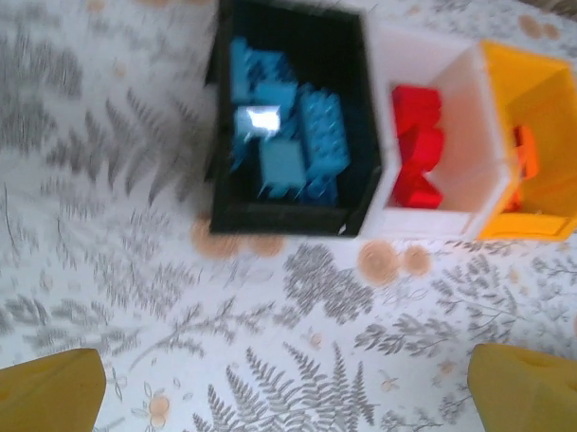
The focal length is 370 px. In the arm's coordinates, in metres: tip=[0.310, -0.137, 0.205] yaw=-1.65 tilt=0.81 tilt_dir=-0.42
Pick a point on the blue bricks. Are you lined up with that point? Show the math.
Blue bricks: pixel (283, 163)
Going straight down, the gripper lands at: (198, 350)
Gap right in the picture ≈ 0.051 m
Gap up in the picture ≈ 0.133 m
Picture right, in the arm's axes = (cos(yaw), sin(yaw)) = (cos(-1.65), sin(-1.65)) = (-0.079, -0.997)
Picture up, in the arm's axes = (-sin(yaw), cos(yaw)) = (0.997, -0.079)
Move = gap right · picture right + gap up · picture up = 0.051 · (-0.079, -0.997) + 0.133 · (0.997, -0.079) = (0.129, -0.061) m
Target = tip + move = (0.310, -0.137) + (0.129, -0.061) = (0.439, -0.198) m
Distance to move = √(0.129² + (-0.061)²) = 0.143 m
Lined up (within 0.02 m)? 0.143 ≥ 0.02, so no
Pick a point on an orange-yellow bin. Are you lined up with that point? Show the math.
Orange-yellow bin: pixel (531, 226)
Going straight down, the gripper lands at: (198, 350)
Gap right in the picture ≈ 0.306 m
Gap up in the picture ≈ 0.109 m
Picture right, in the arm's axes = (cos(yaw), sin(yaw)) = (cos(-1.65), sin(-1.65)) = (-0.079, -0.997)
Picture up, in the arm's axes = (-sin(yaw), cos(yaw)) = (0.997, -0.079)
Move = gap right · picture right + gap up · picture up = 0.306 · (-0.079, -0.997) + 0.109 · (0.997, -0.079) = (0.084, -0.314) m
Target = tip + move = (0.310, -0.137) + (0.084, -0.314) = (0.394, -0.451) m
Distance to move = √(0.084² + (-0.314)²) = 0.325 m
Lined up (within 0.02 m)? 0.325 ≥ 0.02, so no
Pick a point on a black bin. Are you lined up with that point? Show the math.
Black bin: pixel (285, 221)
Going straight down, the gripper lands at: (198, 350)
Gap right in the picture ≈ 0.055 m
Gap up in the picture ≈ 0.092 m
Picture right, in the arm's axes = (cos(yaw), sin(yaw)) = (cos(-1.65), sin(-1.65)) = (-0.079, -0.997)
Picture up, in the arm's axes = (-sin(yaw), cos(yaw)) = (0.997, -0.079)
Move = gap right · picture right + gap up · picture up = 0.055 · (-0.079, -0.997) + 0.092 · (0.997, -0.079) = (0.087, -0.062) m
Target = tip + move = (0.310, -0.137) + (0.087, -0.062) = (0.397, -0.199) m
Distance to move = √(0.087² + (-0.062)²) = 0.107 m
Lined up (within 0.02 m)? 0.107 ≥ 0.02, so no
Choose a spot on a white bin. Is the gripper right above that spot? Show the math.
White bin: pixel (427, 223)
Going straight down, the gripper lands at: (198, 350)
Gap right in the picture ≈ 0.182 m
Gap up in the picture ≈ 0.101 m
Picture right, in the arm's axes = (cos(yaw), sin(yaw)) = (cos(-1.65), sin(-1.65)) = (-0.079, -0.997)
Picture up, in the arm's axes = (-sin(yaw), cos(yaw)) = (0.997, -0.079)
Move = gap right · picture right + gap up · picture up = 0.182 · (-0.079, -0.997) + 0.101 · (0.997, -0.079) = (0.086, -0.189) m
Target = tip + move = (0.310, -0.137) + (0.086, -0.189) = (0.396, -0.326) m
Distance to move = √(0.086² + (-0.189)²) = 0.208 m
Lined up (within 0.02 m)? 0.208 ≥ 0.02, so no
